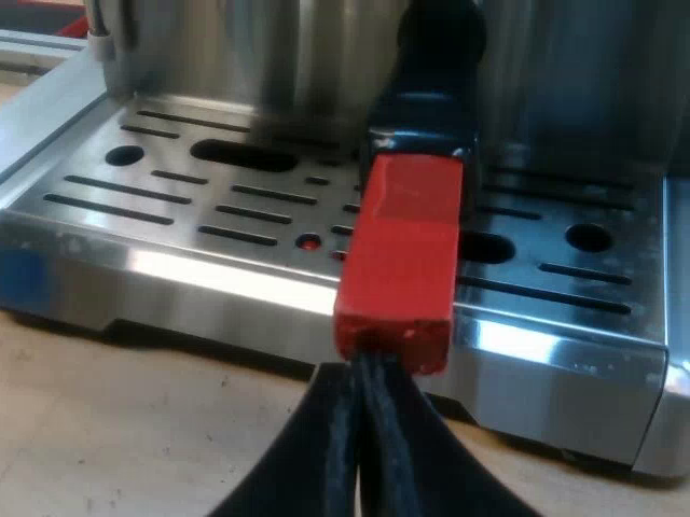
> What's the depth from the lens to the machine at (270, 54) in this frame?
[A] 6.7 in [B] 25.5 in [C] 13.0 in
[C] 13.0 in
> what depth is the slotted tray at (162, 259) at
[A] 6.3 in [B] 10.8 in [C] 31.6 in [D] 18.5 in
[B] 10.8 in
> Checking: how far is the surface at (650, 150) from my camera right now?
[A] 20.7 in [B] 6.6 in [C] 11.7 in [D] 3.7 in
[C] 11.7 in
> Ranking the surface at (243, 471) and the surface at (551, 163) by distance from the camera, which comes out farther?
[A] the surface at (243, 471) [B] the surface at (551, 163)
[B] the surface at (551, 163)
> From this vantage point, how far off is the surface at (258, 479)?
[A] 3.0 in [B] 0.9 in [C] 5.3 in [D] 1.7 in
[A] 3.0 in
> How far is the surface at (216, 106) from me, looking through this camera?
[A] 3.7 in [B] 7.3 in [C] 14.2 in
[C] 14.2 in
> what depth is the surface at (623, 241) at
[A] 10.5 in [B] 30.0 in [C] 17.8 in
[A] 10.5 in
